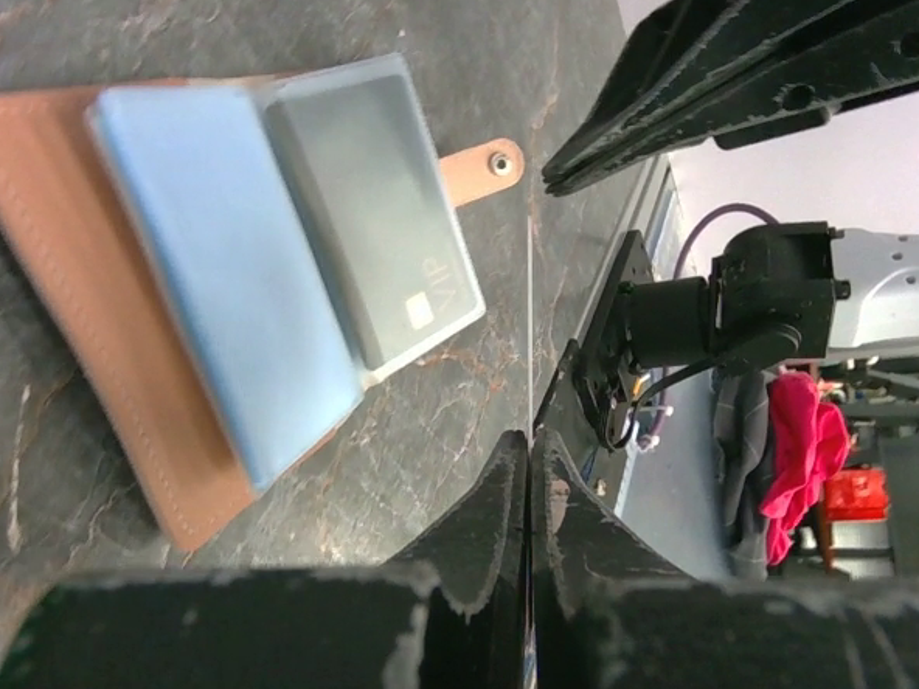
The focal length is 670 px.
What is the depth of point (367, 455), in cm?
23.3
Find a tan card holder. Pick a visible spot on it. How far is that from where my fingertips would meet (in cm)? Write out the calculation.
Where the fingertips would meet: at (529, 444), depth ≈ 14.9 cm
Tan card holder: at (17, 134), depth ≈ 12.8 cm
Forward = object depth - fingertip depth = 12.8 - 14.9 = -2.1 cm
Right of the fingertips ≈ -9.9 cm
Down from the fingertips ≈ -6.2 cm
Total distance = sqrt(forward^2 + right^2 + down^2) = sqrt((-2.1)^2 + (-9.9)^2 + (-6.2)^2) = 11.9 cm
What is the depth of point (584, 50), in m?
0.502
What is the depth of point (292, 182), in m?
0.195
